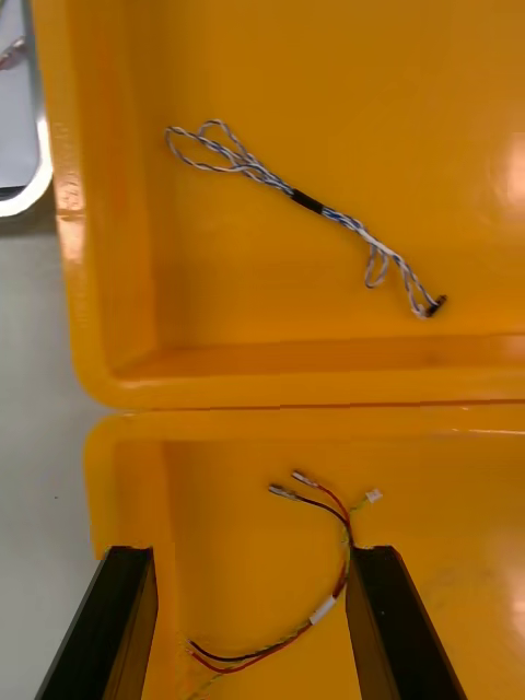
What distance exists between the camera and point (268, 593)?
28.4 cm

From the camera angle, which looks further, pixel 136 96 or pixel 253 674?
pixel 253 674

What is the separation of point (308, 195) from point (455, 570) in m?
0.245

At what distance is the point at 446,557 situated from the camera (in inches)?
10.47

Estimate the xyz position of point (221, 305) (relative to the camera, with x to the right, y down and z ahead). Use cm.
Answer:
(-1.9, -2.6, 25.9)

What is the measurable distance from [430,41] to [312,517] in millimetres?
277

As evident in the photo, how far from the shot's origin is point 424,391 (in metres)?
0.189

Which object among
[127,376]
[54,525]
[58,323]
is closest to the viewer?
[127,376]

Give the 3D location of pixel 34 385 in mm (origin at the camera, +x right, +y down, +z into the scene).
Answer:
(-143, 23, 280)

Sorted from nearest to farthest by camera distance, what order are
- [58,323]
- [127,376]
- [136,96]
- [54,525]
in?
[127,376]
[136,96]
[58,323]
[54,525]

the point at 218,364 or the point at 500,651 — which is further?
the point at 500,651

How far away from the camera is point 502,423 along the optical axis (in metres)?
0.187

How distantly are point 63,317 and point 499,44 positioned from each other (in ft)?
0.935

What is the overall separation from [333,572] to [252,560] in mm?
53

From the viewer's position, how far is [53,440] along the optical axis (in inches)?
11.23

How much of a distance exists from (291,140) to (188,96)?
6.3cm

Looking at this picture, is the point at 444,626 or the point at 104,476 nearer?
the point at 104,476

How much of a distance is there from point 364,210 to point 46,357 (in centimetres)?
21.4

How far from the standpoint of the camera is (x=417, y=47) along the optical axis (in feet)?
0.732

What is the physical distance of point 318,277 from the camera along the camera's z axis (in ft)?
0.815

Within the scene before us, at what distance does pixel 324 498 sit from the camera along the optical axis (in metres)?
0.268

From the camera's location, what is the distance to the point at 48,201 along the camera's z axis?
26.2 cm

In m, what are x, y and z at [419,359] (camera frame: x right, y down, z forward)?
(0.080, 0.005, 0.207)
